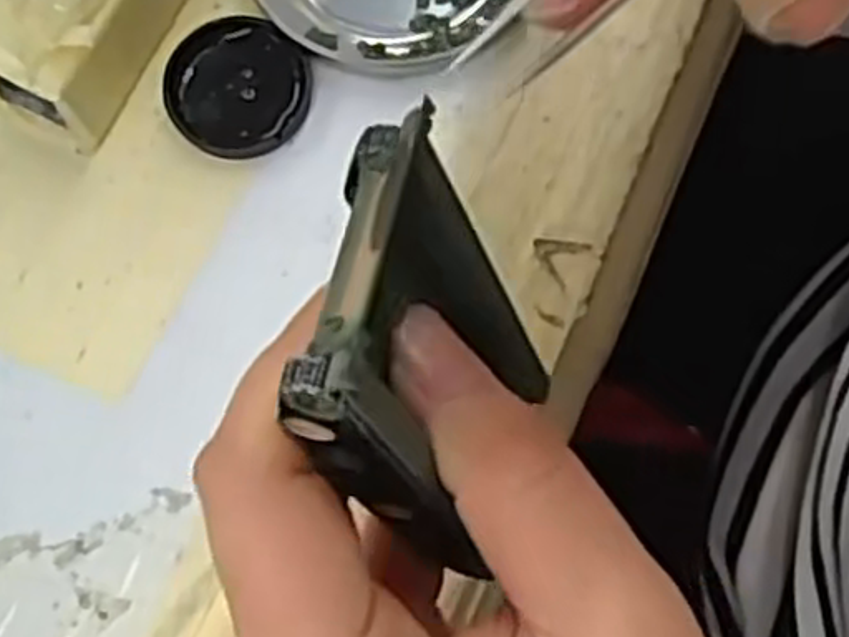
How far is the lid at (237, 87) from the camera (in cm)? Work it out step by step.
Endpoints: (162, 87), (312, 87)
Real size: about 3.7 cm
Size in the image = 312 - 162 = 150 px
Focal length: about 1140 px
Distance from the camera = focal length * real size / size in the image = 1140 * 3.7 / 150 = 28.1 cm
